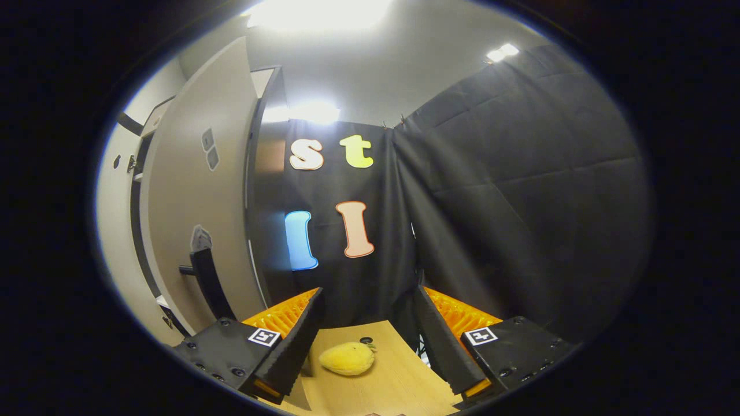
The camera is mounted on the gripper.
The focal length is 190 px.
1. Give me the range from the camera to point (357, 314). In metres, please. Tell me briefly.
Point (357, 314) sits 0.811 metres from the camera.
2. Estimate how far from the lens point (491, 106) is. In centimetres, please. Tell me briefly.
The estimated depth of point (491, 106) from the camera is 48.6 centimetres.
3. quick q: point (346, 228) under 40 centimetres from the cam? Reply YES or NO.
NO
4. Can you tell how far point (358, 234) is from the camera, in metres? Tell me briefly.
The depth of point (358, 234) is 0.885 metres.
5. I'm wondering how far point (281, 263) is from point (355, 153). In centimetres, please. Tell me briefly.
The vector from point (355, 153) to point (281, 263) has a length of 80.9 centimetres.
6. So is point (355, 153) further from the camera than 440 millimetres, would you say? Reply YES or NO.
YES
